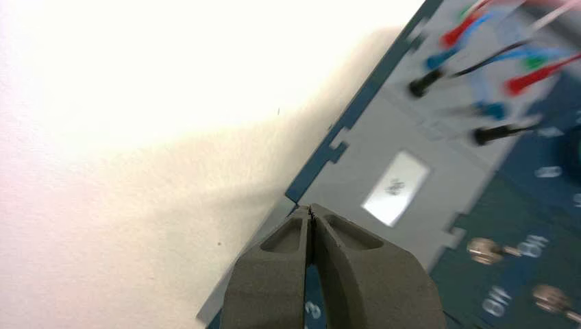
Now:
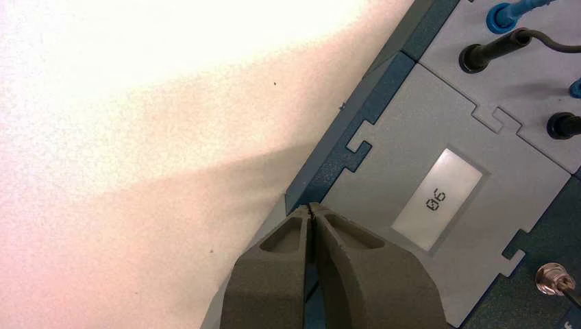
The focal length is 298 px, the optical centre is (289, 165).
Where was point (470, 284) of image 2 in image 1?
[424, 254]
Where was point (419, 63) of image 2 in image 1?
[379, 91]
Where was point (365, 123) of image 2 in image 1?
[343, 128]
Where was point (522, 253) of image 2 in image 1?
[464, 231]
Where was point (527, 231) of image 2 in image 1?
[465, 213]
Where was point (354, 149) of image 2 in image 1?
[335, 147]
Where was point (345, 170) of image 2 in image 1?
[328, 161]
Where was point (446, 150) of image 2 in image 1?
[402, 151]
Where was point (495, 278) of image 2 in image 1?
[441, 249]
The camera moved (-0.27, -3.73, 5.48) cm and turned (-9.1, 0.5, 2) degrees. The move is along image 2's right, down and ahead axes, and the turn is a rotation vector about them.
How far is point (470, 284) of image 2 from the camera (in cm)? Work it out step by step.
Match in image 1: (424, 254)
Lens distortion: small
Corrected for the turn = (424, 254) rotated by (9.1, -0.5, -2) degrees = (419, 200)
Parallax in y = 200 - 284 = -84 px
Pixels from centre = 200 - 165 = 35 px
Depth = (focal length * move down - pixels from centre * move ahead) / parallax = (298 * (-3.73) - 35 * 5.48) / (-84) = (-1111.54 - 191.8) / (-84) = -1303.34 / (-84) = 15.5 cm
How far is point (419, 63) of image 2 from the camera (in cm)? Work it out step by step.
Match in image 1: (379, 91)
Lens distortion: small
Corrected for the turn = (379, 91) rotated by (9.1, -0.5, -2) degrees = (377, 35)
Parallax in x = 377 - 419 = -42 px
Pixels from centre = 377 - 289 = 88 px
Depth = (focal length * move right - pixels from centre * move ahead) / parallax = (298 * (-0.27) - 88 * 5.48) / (-42) = (-80.46 - 482.24) / (-42) = -562.7 / (-42) = 13.4 cm
